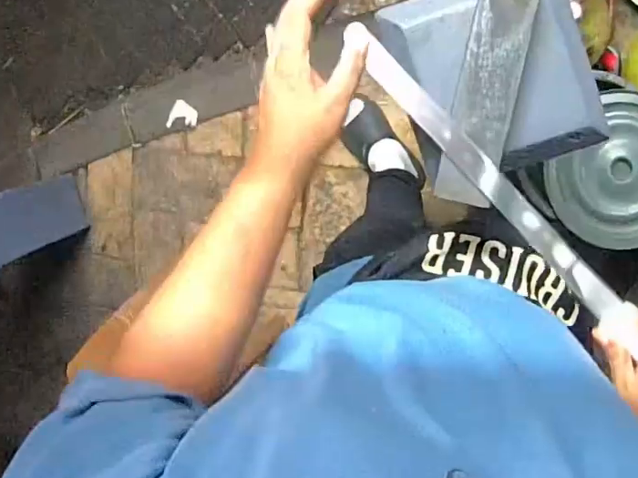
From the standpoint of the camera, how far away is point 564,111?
43.7cm

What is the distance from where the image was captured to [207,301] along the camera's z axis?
0.451 meters

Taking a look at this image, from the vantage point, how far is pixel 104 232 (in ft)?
5.234

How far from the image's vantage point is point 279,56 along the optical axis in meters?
0.427

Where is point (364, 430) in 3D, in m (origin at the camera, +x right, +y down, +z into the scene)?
(0.020, 0.097, 0.273)

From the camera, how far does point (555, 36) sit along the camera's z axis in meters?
0.424

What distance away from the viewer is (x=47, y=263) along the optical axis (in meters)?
1.678

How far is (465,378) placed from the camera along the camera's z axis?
33.9cm

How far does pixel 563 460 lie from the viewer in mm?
269

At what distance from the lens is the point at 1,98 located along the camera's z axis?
1.934m

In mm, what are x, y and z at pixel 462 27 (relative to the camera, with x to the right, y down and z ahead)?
(118, -177, 438)

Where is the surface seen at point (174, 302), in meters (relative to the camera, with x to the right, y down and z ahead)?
(-0.120, 0.055, 0.454)
